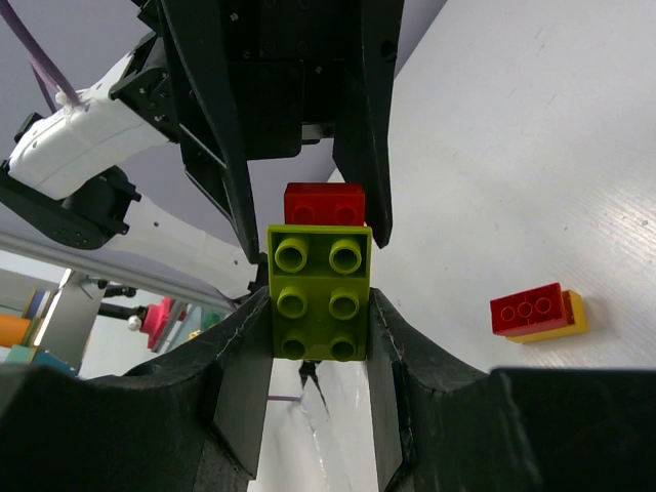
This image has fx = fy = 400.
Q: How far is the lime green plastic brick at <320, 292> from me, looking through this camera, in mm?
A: Looks like 135 millimeters.
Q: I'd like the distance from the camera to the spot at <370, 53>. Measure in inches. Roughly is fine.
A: 6 inches.
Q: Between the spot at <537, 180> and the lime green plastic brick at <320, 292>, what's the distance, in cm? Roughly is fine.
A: Best guess: 37 centimeters.
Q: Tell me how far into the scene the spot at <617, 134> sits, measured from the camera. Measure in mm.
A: About 363 millimeters from the camera.
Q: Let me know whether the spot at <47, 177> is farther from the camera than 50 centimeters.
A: no
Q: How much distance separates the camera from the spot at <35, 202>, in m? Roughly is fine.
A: The spot at <35, 202> sits about 0.40 meters away.
